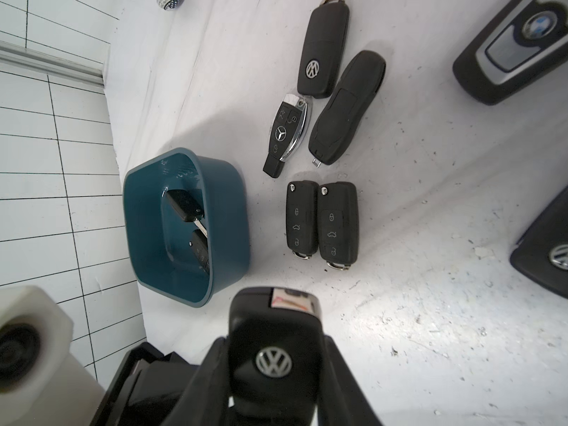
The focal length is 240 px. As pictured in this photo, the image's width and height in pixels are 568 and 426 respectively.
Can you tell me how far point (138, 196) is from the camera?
0.393 metres

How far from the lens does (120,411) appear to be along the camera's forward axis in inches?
4.29

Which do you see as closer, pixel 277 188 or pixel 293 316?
pixel 293 316

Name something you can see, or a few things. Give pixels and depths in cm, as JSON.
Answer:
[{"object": "tabletop", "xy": [421, 332], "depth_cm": 18.0}]

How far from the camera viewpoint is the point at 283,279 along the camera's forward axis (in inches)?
10.39

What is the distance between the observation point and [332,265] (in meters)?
0.215

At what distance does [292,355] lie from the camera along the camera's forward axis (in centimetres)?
8.1

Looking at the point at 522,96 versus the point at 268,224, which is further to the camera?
the point at 268,224

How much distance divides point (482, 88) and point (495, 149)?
35 mm

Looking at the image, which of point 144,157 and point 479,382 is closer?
point 479,382

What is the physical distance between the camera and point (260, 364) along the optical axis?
81 millimetres

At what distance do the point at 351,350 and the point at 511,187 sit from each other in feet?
0.540

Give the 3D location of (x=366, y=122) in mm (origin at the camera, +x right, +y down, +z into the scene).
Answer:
(64, -67, 192)

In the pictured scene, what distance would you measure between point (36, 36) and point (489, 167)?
84.7 centimetres

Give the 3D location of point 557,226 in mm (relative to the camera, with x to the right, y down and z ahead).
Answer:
(134, 6, 123)

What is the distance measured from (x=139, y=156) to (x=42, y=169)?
24.3cm

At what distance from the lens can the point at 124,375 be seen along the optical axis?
13.3 centimetres

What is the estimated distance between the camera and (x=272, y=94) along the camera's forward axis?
0.251m
